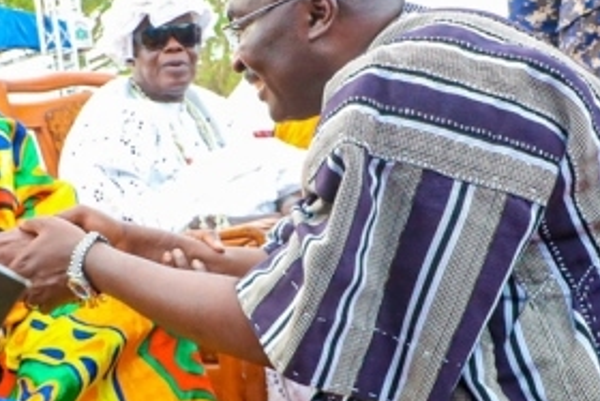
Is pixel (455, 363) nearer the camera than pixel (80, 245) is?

yes

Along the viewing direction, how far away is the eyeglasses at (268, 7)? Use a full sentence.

The eyeglasses at (268, 7) are at a depth of 2.29 m.

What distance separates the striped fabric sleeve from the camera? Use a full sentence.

In this image, the depth of the striped fabric sleeve is roughly 2.01 m.

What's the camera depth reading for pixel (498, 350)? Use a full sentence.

The depth at pixel (498, 350) is 2.05 m.

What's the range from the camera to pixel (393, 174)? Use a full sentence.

Pixel (393, 174) lies at roughly 2.01 m from the camera.

